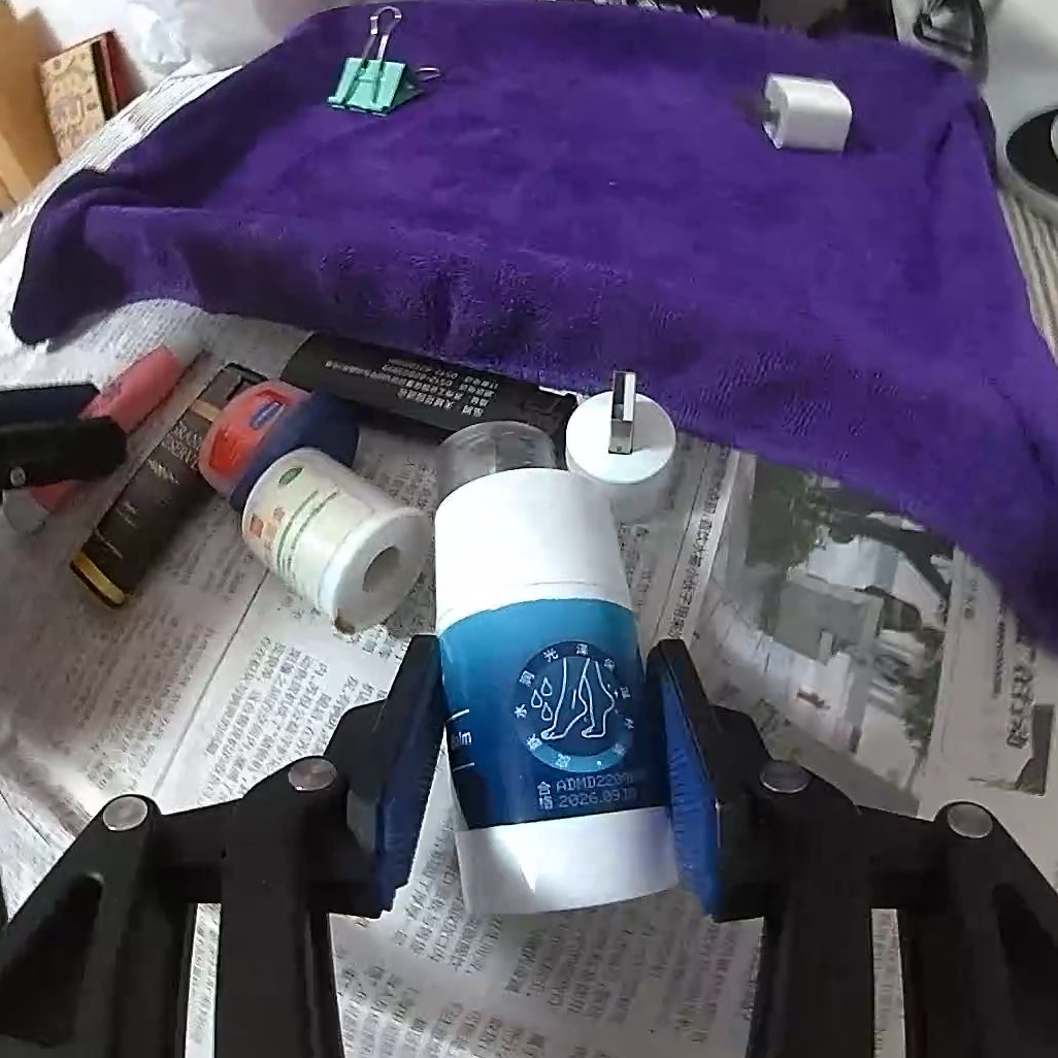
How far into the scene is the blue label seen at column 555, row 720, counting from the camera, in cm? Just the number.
8.9
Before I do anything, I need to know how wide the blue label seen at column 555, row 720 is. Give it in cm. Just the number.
3.3
